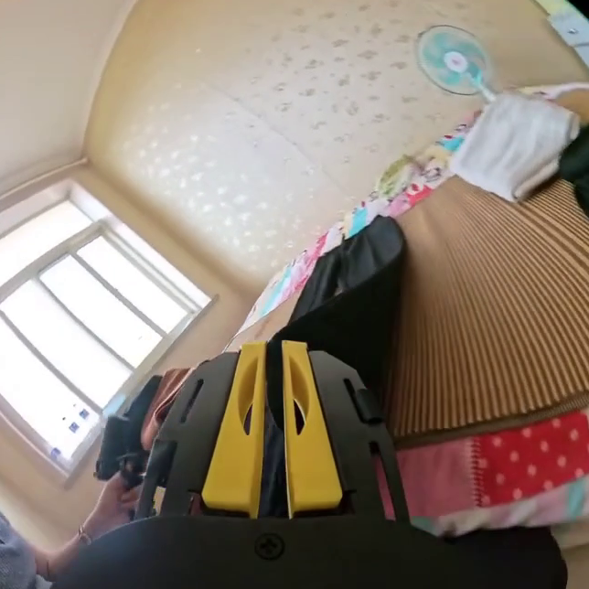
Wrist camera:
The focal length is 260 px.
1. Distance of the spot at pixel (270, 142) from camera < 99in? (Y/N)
Y
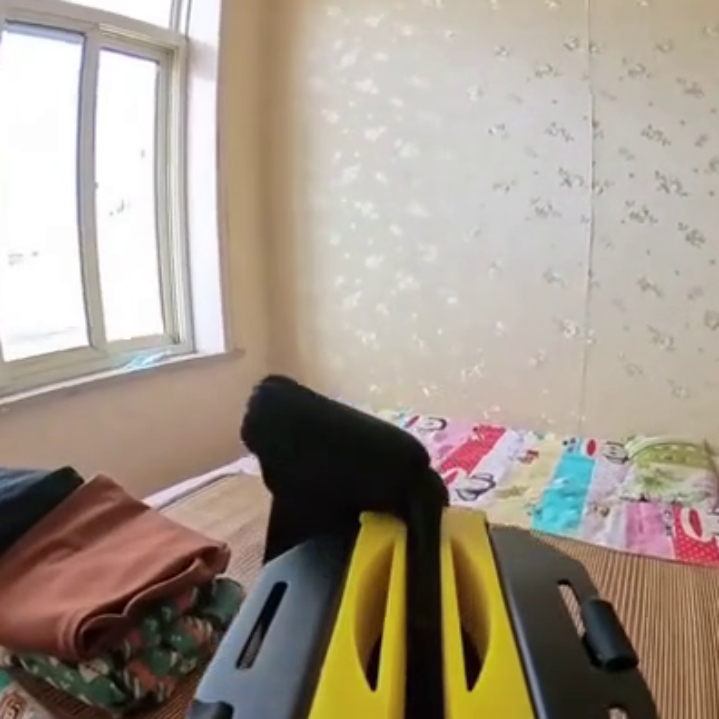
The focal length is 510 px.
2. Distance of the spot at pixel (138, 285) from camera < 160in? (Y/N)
Y
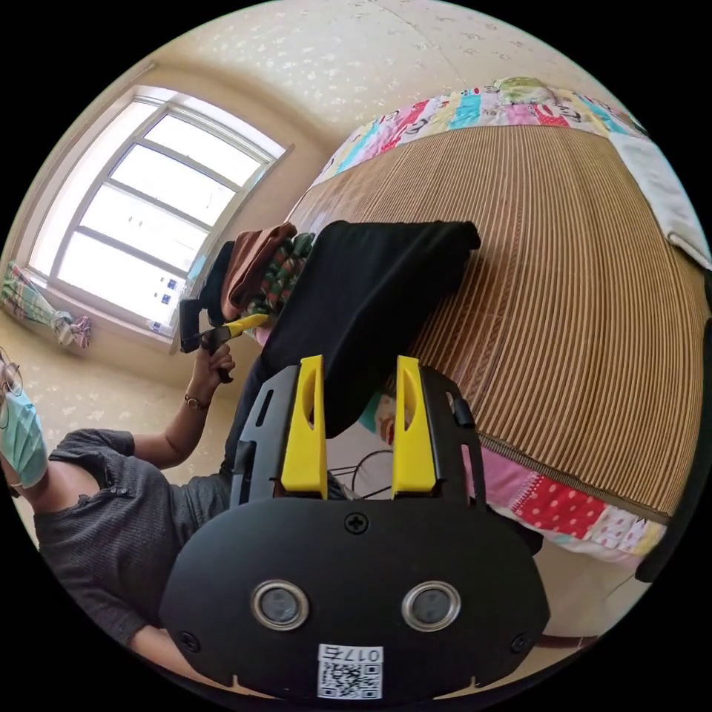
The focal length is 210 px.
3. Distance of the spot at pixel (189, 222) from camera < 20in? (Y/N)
N
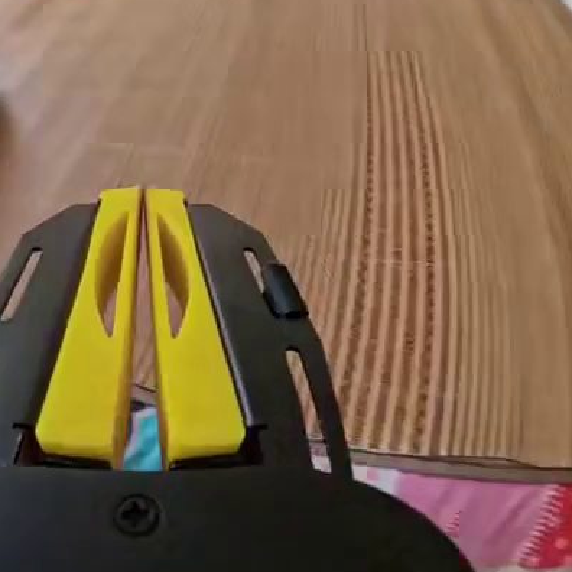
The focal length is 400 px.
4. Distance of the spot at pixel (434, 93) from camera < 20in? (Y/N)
Y
